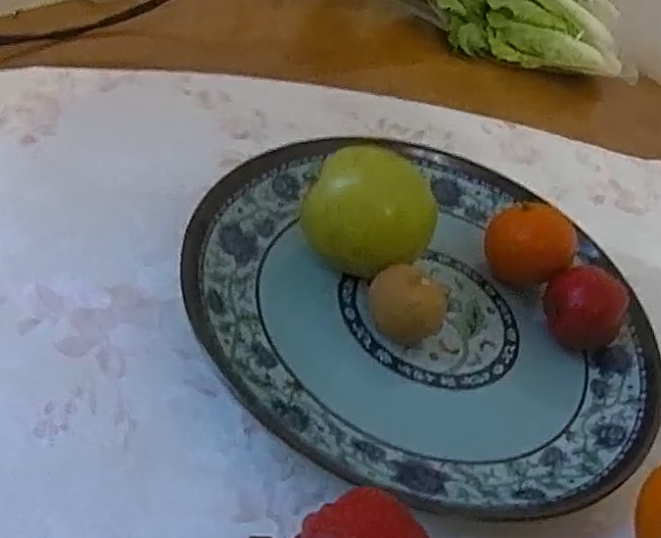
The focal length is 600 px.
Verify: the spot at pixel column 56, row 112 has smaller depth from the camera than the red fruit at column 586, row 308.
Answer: no
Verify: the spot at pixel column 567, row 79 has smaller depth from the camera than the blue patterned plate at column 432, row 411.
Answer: no
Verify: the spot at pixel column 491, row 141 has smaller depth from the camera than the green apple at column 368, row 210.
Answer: no
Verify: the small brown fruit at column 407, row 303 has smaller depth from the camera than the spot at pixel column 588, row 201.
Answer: yes
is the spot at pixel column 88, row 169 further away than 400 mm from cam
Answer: no
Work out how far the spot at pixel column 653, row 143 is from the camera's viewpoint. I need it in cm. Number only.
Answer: 43.8
